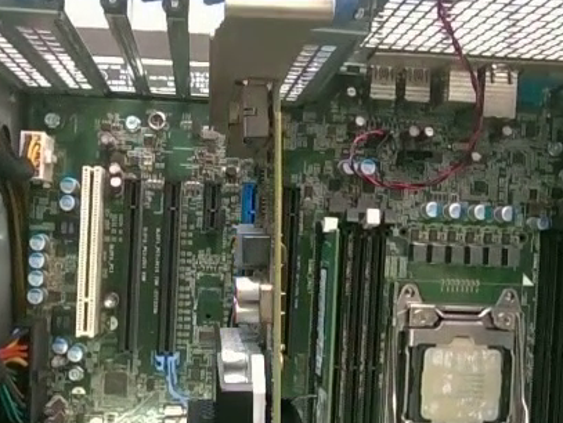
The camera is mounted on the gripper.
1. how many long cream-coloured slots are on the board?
Just one
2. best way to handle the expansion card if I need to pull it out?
Power off and ground yourself, then release any latch or bracket and pull it straight up by its edges.
3. Which sits closer to the camera, the point at (x=314, y=216) or the gpu at (x=246, y=393), in this frame? Answer in a sentence.
The gpu at (x=246, y=393) sits closer.
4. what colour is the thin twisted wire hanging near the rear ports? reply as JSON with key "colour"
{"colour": "red"}
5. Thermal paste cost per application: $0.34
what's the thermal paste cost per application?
It costs $0.34 per application.
